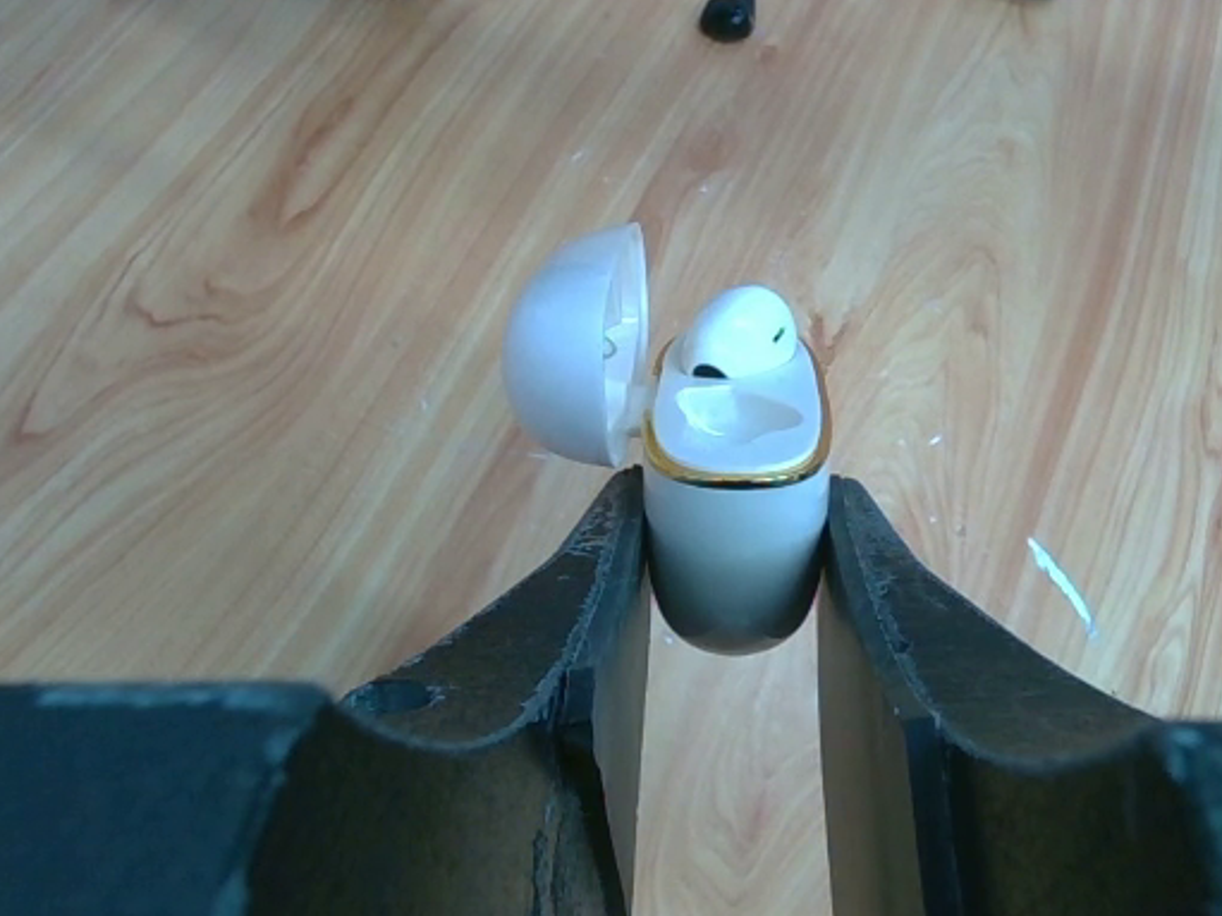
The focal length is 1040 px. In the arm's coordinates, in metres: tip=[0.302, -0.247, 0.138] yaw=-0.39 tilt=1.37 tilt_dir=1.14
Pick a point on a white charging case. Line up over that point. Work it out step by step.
White charging case: pixel (735, 431)
Spot straight below the gripper: (740, 496)
Error right in the image ≈ -0.006 m
Error up in the image ≈ -0.005 m, after correcting for the viewing angle (in raw pixels, the point is above the landing spot)
Image right, in the arm's axes = (cos(yaw), sin(yaw)) = (cos(-0.39), sin(-0.39)) = (0.925, -0.380)
Image up, in the arm's axes = (-sin(yaw), cos(yaw)) = (0.380, 0.925)
Move = error right × image right + error up × image up = -0.006 × (0.925, -0.380) + (-0.005) × (0.380, 0.925) = (-0.007, -0.002) m
Goal = tip + move = (0.302, -0.247) + (-0.007, -0.002) = (0.295, -0.249) m
Distance to move = √((-0.007)² + (-0.002)²) = 0.007 m
Lined up already (within 0.02 m)? 0.007 < 0.02, so yes
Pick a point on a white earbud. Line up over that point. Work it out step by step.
White earbud: pixel (742, 336)
Spot straight below the gripper: (740, 496)
Error right in the image ≈ -0.003 m
Error up in the image ≈ 0.015 m
Image right, in the arm's axes = (cos(yaw), sin(yaw)) = (cos(-0.39), sin(-0.39)) = (0.925, -0.380)
Image up, in the arm's axes = (-sin(yaw), cos(yaw)) = (0.380, 0.925)
Move = error right × image right + error up × image up = -0.003 × (0.925, -0.380) + 0.015 × (0.380, 0.925) = (0.003, 0.015) m
Goal = tip + move = (0.302, -0.247) + (0.003, 0.015) = (0.305, -0.232) m
Distance to move = √(0.003² + 0.015²) = 0.015 m
Lined up already (within 0.02 m)? 0.015 < 0.02, so yes
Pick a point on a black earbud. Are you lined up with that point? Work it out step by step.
Black earbud: pixel (728, 13)
Spot straight below the gripper: (740, 496)
Error right in the image ≈ 0.014 m
Error up in the image ≈ 0.216 m
Image right, in the arm's axes = (cos(yaw), sin(yaw)) = (cos(-0.39), sin(-0.39)) = (0.925, -0.380)
Image up, in the arm's axes = (-sin(yaw), cos(yaw)) = (0.380, 0.925)
Move = error right × image right + error up × image up = 0.014 × (0.925, -0.380) + 0.216 × (0.380, 0.925) = (0.095, 0.194) m
Goal = tip + move = (0.302, -0.247) + (0.095, 0.194) = (0.397, -0.053) m
Distance to move = √(0.095² + 0.194²) = 0.216 m
Lined up (within 0.02 m)? 0.216 ≥ 0.02, so no
